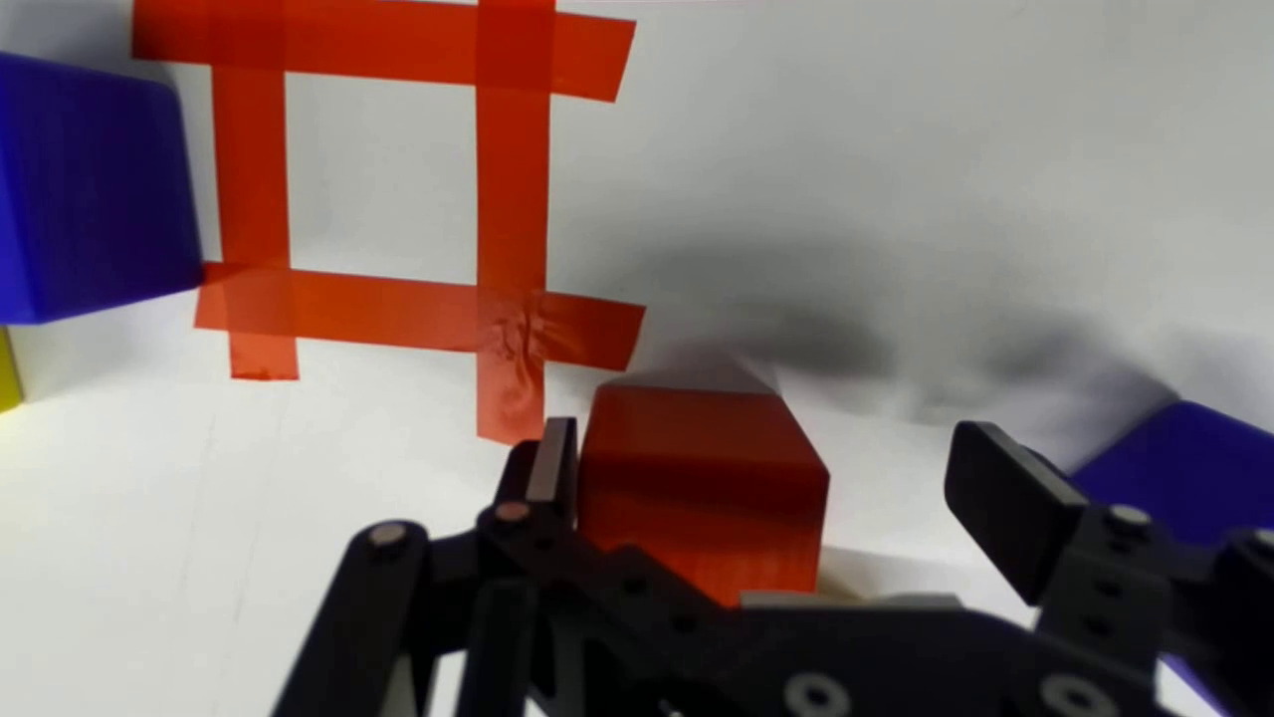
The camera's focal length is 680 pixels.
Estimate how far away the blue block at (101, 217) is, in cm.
14.3
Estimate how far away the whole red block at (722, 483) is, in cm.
13.6
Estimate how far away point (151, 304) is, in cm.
18.1
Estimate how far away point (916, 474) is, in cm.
18.5
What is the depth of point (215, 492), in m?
0.194
